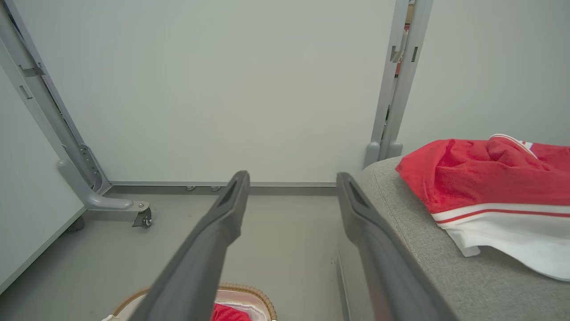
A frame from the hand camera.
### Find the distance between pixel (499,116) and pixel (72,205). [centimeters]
Roughly 136.7 cm.

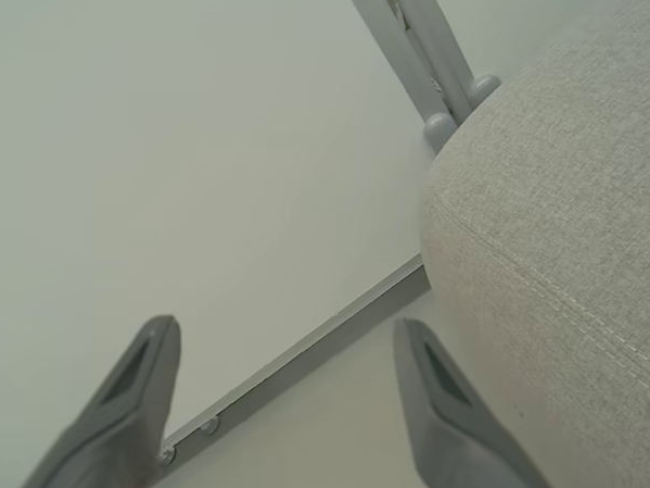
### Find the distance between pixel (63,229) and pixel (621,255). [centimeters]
Roughly 63.6 cm.

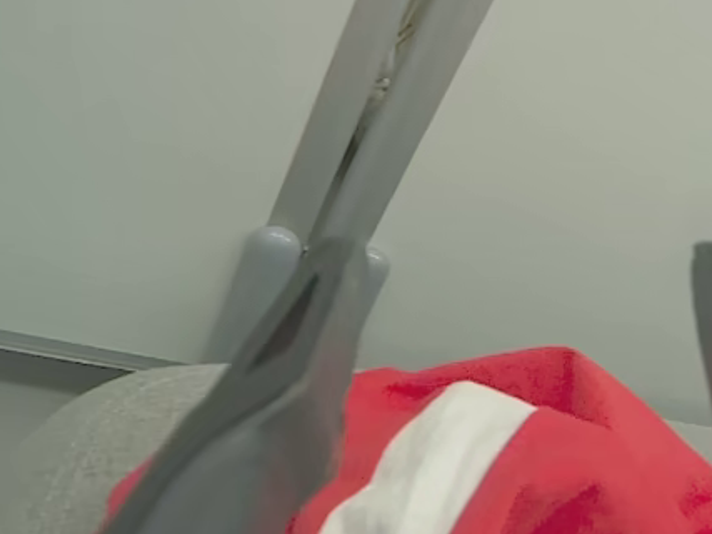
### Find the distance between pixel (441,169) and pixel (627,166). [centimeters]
Roughly 14.9 cm.

